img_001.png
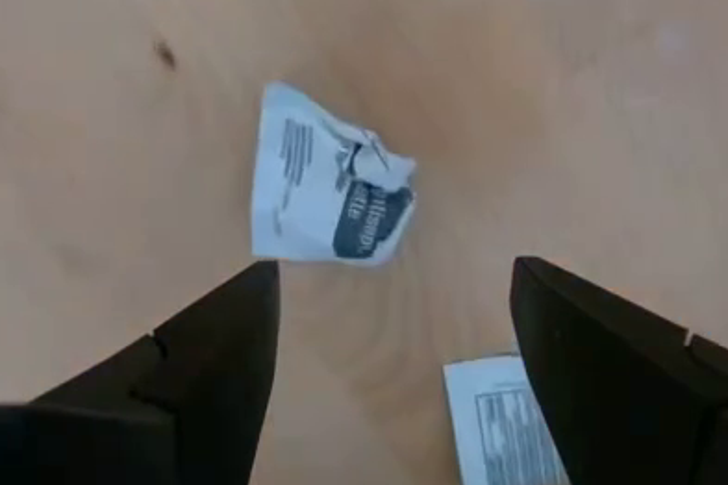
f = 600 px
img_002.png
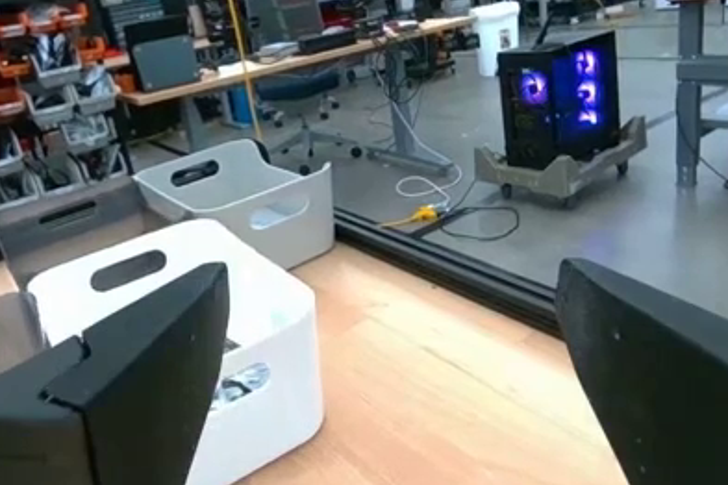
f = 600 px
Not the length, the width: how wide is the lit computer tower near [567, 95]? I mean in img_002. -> around 0.546m
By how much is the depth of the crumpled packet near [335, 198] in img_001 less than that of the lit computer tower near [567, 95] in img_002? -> 2.344m
